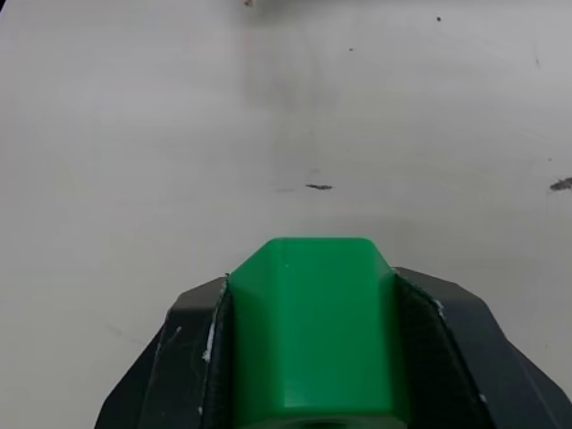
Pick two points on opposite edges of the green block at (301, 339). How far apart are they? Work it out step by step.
True size ≈ 2.7 cm
Edges: (236, 342), (399, 336)
Apparent size = √((399 − 236)² + (342 − 336)²) = 163 px
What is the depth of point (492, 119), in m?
0.14
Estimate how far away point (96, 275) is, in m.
0.11
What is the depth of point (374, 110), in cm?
13.8
